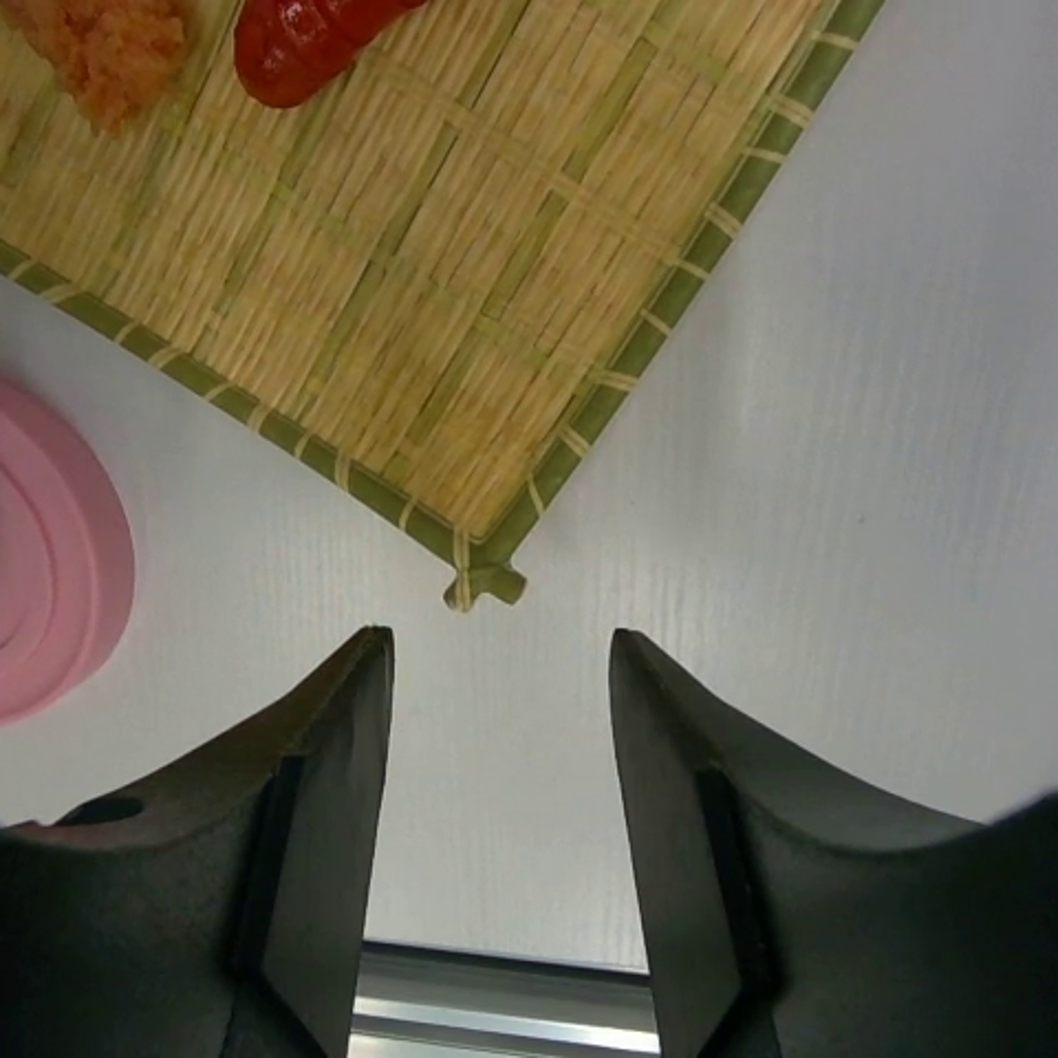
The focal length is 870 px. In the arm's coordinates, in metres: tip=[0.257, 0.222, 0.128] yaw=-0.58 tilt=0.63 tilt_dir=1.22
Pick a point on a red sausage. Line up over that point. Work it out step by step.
Red sausage: pixel (296, 45)
Where the gripper would land: (567, 503)
Error right in the picture ≈ -0.066 m
Error up in the picture ≈ 0.121 m
Picture right, in the arm's axes = (cos(yaw), sin(yaw)) = (cos(-0.58), sin(-0.58)) = (0.836, -0.548)
Picture up, in the arm's axes = (-sin(yaw), cos(yaw)) = (0.548, 0.836)
Move = error right × picture right + error up × picture up = -0.066 × (0.836, -0.548) + 0.121 × (0.548, 0.836) = (0.011, 0.137) m
Target = tip + move = (0.257, 0.222) + (0.011, 0.137) = (0.268, 0.359) m
Length of the move = √(0.011² + 0.137²) = 0.137 m
Lined up before the move (within 0.02 m)? 0.137 ≥ 0.02, so no
